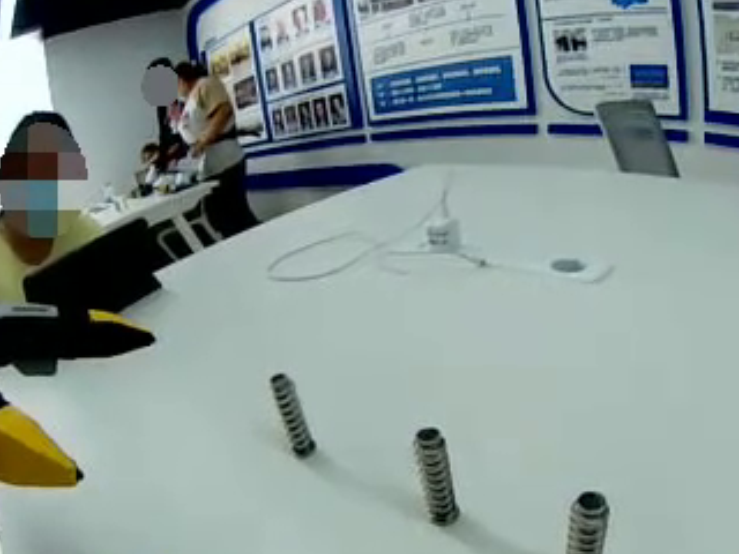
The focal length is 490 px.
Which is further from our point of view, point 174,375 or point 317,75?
point 317,75

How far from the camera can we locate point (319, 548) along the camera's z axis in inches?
8.90

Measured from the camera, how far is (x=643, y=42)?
1.690m

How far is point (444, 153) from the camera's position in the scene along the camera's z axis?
9.033 ft

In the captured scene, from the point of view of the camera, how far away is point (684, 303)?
381mm

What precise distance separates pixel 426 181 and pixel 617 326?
79.6 centimetres

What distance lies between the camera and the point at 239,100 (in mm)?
4076

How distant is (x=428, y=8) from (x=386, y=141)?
0.921 meters

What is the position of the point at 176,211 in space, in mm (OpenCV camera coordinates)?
(-930, -333, 2197)

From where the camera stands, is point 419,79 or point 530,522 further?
point 419,79

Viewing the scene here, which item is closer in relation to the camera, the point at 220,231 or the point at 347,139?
the point at 220,231

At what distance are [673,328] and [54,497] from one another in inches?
20.95

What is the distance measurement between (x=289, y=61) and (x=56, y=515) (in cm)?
361.7

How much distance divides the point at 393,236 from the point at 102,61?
181.83 inches

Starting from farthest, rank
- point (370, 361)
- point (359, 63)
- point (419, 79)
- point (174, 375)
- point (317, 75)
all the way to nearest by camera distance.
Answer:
point (317, 75) → point (359, 63) → point (419, 79) → point (174, 375) → point (370, 361)

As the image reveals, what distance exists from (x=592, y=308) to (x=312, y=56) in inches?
129.53

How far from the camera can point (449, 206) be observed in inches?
33.69

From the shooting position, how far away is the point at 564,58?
1998 millimetres

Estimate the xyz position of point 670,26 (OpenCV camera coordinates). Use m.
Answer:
(1.189, -1.125, 1.566)

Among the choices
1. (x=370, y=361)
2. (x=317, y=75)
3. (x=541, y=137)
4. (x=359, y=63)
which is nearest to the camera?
(x=370, y=361)

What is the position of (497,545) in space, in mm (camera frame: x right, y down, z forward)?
(59, 130, 203)

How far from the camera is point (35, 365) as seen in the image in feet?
0.826

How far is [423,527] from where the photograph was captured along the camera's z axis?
22.6 cm
